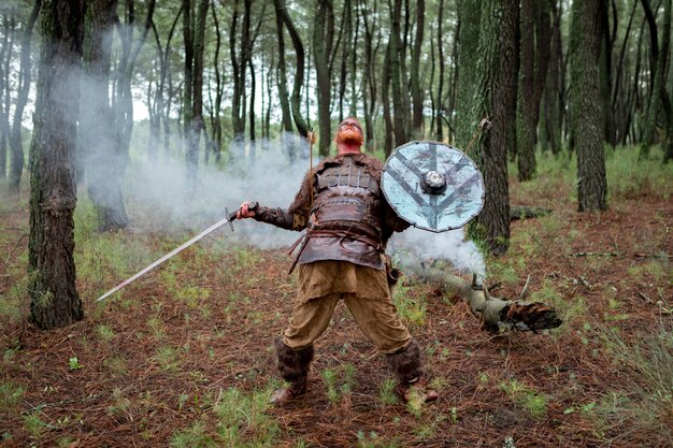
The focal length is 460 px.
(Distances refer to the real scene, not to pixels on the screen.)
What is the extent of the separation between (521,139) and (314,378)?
9297mm

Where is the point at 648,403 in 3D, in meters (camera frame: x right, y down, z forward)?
(1.68, 0.97, 2.48)

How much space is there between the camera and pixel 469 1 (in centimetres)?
712

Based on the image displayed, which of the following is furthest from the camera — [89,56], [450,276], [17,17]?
[17,17]

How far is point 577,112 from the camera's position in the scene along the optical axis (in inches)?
302

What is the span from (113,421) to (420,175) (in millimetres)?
2486

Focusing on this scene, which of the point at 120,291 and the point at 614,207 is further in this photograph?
the point at 614,207

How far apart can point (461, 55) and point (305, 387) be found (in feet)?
20.3

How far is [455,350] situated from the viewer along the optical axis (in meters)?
3.69

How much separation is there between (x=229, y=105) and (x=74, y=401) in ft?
92.2

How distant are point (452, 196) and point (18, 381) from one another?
3.29 m

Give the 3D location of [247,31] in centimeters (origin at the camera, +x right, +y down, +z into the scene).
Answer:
(-258, -560, 1343)

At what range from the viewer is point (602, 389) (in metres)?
3.02

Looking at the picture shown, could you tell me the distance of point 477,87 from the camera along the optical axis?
5.77 m

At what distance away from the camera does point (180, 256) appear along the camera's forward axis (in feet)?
20.7

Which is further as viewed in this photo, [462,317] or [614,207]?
[614,207]

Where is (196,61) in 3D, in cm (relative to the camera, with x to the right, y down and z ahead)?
(-289, -334, 950)

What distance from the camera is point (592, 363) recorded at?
132 inches

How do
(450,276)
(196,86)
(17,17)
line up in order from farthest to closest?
(17,17) → (196,86) → (450,276)

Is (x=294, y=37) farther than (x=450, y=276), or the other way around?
(x=294, y=37)

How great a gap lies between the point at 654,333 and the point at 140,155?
23.8m

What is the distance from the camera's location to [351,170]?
3.13 metres

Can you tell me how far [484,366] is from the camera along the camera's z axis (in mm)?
3412
